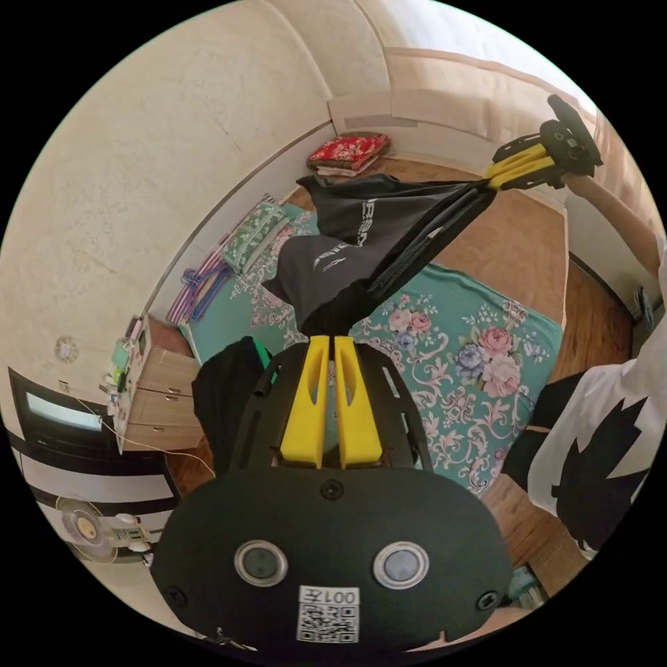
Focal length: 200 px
(1) Of point (178, 258) and the rug near (472, 361), which has the smaller depth?
Solution: the rug near (472, 361)
(2) Check whether the distance from the camera to point (479, 360) exceeds 40 centimeters.
Solution: yes
(3) How far back from the lens is point (295, 212)?
Solution: 105.1 centimeters
(4) How far off is point (362, 421) from whoever took this picture?
Solution: 7.2 centimeters
(5) Does point (236, 288) fall at a range of less than 45 centimeters from the camera?
Solution: no
(6) distance point (236, 288) and point (479, 360)
Solution: 116.4 centimeters
(7) What's the z-distance of point (303, 194) from the camera?
Solution: 112.2 centimeters
